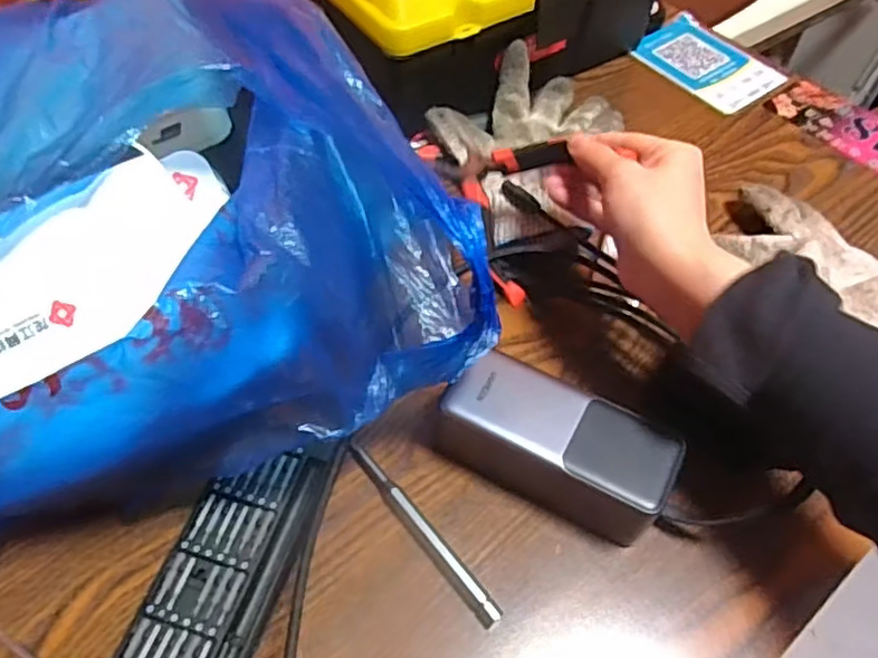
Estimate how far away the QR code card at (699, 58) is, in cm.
64.0
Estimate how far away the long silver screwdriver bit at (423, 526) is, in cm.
37.5
